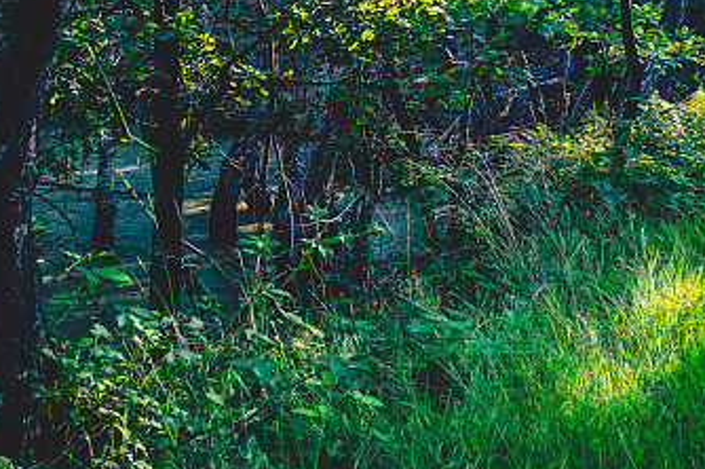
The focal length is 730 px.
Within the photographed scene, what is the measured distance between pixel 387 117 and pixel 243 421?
2.79 metres

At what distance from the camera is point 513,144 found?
6.60m

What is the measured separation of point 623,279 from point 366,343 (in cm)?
186

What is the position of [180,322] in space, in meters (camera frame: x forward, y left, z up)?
(3.77, 0.78, -0.38)

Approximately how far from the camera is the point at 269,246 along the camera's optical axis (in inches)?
146

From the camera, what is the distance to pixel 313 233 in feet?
19.8

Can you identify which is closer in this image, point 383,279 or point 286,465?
point 286,465

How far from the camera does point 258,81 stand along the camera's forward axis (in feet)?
15.9

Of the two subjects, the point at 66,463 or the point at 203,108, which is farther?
the point at 203,108

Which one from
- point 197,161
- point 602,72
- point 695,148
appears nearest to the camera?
point 197,161

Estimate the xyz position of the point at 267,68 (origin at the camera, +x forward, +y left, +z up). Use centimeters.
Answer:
(562, 62, 128)

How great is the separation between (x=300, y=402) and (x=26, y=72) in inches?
67.8

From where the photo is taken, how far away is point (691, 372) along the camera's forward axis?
12.1 ft

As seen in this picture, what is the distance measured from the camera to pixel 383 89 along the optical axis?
17.1 ft

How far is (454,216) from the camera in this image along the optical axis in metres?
5.42

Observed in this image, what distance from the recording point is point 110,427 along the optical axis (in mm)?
3177

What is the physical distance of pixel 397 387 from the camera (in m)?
3.70

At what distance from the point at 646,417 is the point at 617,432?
0.74ft

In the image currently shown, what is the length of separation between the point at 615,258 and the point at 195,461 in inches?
125

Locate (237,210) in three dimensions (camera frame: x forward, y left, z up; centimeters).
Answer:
(1130, 160, 43)

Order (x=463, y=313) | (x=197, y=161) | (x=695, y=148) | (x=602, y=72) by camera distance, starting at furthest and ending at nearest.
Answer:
(x=602, y=72), (x=695, y=148), (x=197, y=161), (x=463, y=313)

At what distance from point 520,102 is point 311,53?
4447 mm

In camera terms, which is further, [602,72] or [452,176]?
[602,72]
